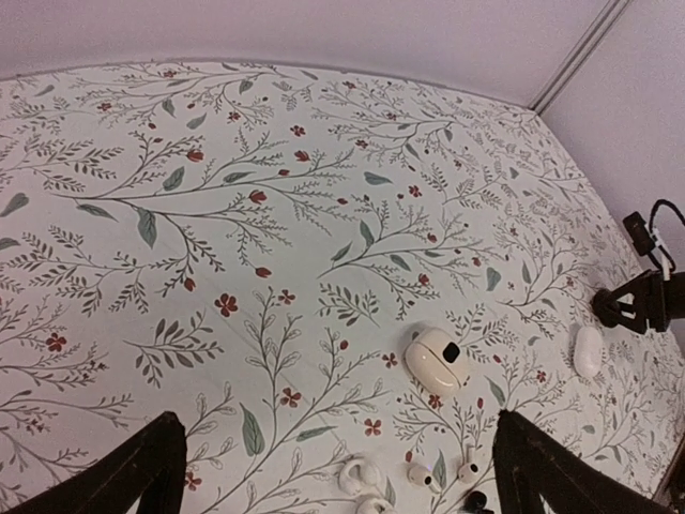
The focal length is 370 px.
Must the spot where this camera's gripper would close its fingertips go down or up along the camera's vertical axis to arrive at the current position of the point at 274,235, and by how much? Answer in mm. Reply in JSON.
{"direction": "up", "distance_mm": 66}

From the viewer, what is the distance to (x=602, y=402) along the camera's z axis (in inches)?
12.67

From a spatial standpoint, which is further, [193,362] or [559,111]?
[559,111]

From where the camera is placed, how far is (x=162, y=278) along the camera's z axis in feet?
0.798

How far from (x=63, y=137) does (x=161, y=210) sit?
14.3cm

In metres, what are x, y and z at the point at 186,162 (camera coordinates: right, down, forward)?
(-0.138, -0.081, 0.305)

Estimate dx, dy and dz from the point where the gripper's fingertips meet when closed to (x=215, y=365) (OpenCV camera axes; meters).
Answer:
(-0.082, 0.023, 0.132)

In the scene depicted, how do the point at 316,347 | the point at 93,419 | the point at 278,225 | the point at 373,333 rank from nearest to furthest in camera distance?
the point at 93,419 → the point at 316,347 → the point at 373,333 → the point at 278,225

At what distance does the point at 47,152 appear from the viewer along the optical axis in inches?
10.12

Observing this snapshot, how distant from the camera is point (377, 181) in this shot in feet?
1.229

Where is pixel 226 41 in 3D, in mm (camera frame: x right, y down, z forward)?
(-147, -275, 408)

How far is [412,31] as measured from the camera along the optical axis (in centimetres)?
48.5

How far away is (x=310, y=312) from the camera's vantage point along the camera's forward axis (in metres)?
0.271

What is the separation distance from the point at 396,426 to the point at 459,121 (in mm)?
454

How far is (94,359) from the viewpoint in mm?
196

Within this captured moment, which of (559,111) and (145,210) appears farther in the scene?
(559,111)

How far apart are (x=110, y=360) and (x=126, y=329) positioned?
0.081 ft

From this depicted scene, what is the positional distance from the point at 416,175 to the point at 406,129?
3.42 inches

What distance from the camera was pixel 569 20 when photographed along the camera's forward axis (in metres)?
0.527

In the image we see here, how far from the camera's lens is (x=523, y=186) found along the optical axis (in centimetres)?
48.8

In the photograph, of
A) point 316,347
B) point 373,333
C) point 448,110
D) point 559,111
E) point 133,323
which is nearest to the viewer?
point 133,323

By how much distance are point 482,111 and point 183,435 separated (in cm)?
64.5

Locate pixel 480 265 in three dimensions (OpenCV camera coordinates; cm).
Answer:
(14.7, 1.3, 36.3)

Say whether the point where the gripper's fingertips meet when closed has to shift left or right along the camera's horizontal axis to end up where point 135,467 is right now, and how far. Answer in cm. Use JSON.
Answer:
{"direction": "left", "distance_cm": 4.7}

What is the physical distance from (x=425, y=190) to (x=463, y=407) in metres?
0.232

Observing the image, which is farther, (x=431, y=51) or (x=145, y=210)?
(x=431, y=51)

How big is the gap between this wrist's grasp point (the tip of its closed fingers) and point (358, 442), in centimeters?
15.7
